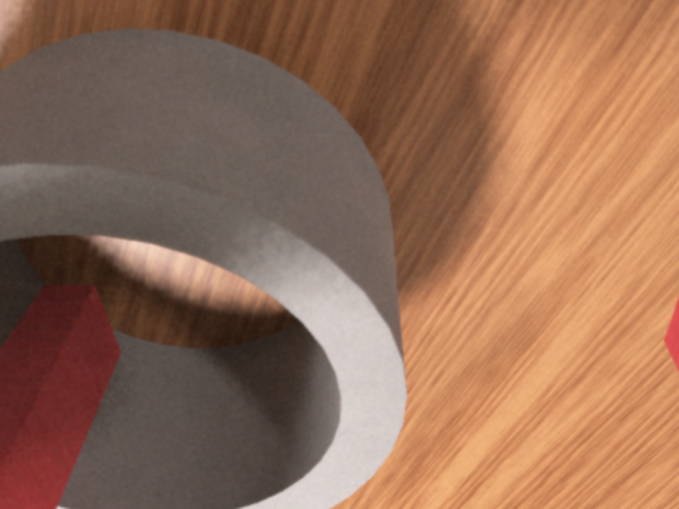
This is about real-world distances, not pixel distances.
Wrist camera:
Measured point to point, the point at (83, 127) and the point at (286, 341) are 88 millimeters apart.
Comparing the point at (539, 164) and the point at (657, 478), the smaller distance from the camera belongs to the point at (539, 164).
Looking through the camera, the point at (402, 470) is about 214 millimeters away.
